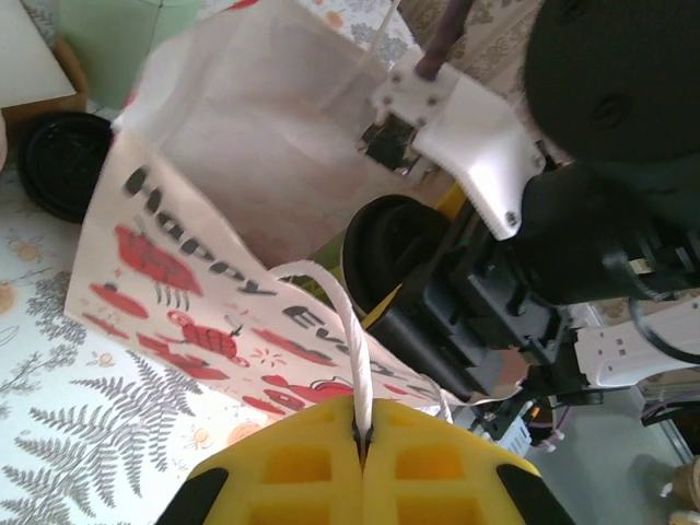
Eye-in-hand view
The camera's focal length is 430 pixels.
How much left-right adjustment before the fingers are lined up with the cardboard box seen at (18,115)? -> 25.7 cm left
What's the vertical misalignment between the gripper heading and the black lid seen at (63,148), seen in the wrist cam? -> 0.5 cm up
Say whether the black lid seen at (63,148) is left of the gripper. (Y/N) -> Y
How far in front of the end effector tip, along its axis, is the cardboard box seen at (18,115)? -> 26.6 cm
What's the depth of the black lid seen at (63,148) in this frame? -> 35.0 cm
